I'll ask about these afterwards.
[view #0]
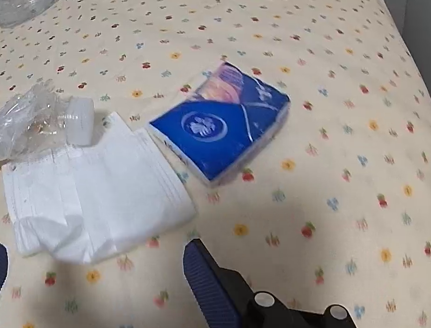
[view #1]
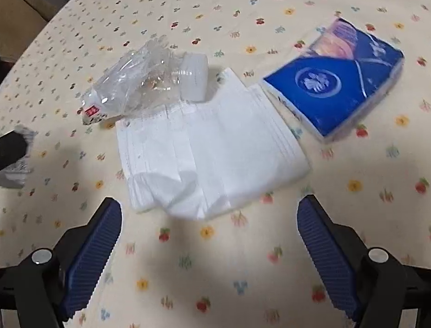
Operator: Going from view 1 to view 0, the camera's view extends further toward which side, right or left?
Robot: right
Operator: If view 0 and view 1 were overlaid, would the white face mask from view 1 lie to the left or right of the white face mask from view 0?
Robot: right
